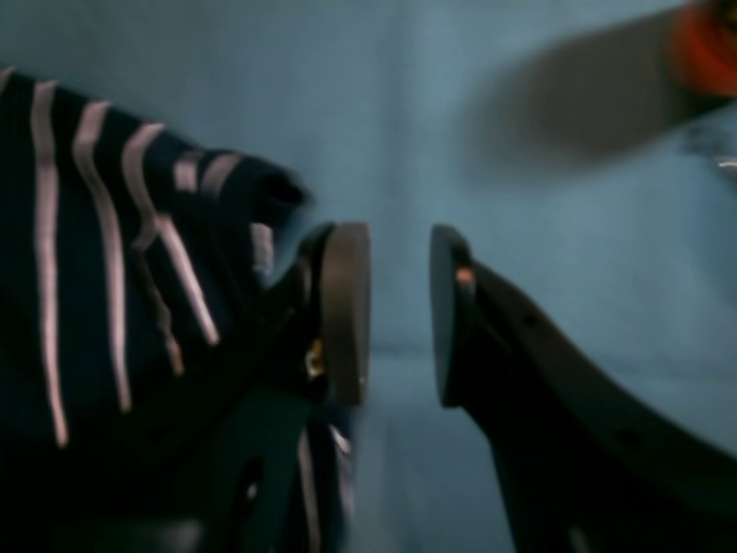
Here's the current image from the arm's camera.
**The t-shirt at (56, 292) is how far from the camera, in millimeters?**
Around 229 mm

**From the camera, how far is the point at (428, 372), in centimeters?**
Around 22.2 cm

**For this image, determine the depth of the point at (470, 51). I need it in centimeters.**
Around 23.5 cm

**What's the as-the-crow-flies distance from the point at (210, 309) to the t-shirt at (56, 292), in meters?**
Around 0.082 m

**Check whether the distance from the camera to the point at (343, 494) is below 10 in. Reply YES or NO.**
YES

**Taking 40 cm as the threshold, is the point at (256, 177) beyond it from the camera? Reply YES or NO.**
NO

